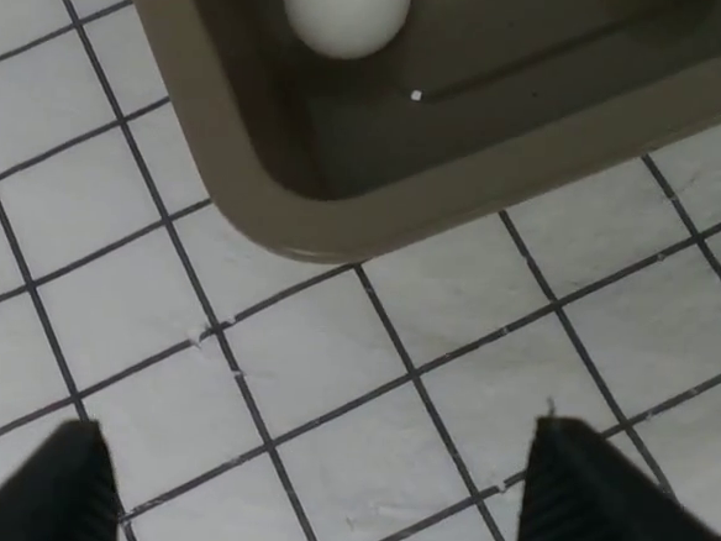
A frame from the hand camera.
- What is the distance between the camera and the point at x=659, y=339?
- 34.0cm
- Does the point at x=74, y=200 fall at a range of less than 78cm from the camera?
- yes
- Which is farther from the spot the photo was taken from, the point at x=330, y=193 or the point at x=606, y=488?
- the point at x=330, y=193
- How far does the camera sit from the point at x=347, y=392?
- 33.8cm
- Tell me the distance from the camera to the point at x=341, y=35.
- 34.3cm
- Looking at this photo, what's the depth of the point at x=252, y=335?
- 34.4cm
